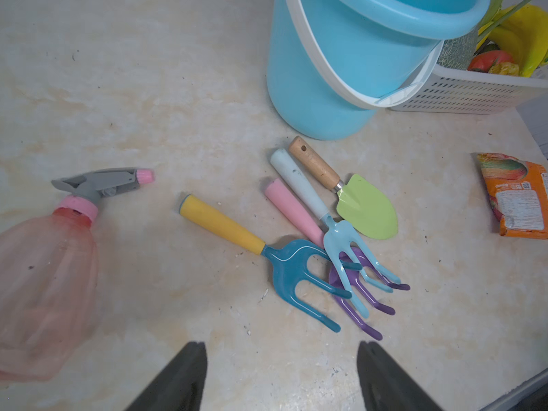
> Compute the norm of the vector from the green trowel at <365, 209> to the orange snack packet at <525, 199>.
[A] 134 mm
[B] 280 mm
[B]
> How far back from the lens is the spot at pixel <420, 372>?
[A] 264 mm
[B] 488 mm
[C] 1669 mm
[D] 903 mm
[A]
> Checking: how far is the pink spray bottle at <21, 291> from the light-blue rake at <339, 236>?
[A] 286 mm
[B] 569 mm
[A]
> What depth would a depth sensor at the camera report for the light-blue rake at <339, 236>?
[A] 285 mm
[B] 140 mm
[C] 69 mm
[A]
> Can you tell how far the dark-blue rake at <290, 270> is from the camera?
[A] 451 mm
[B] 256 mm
[B]
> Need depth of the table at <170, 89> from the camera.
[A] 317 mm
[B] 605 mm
[A]
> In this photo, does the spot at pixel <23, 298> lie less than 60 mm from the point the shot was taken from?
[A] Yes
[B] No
[B]
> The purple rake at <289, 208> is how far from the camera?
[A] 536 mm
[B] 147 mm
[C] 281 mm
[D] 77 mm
[C]
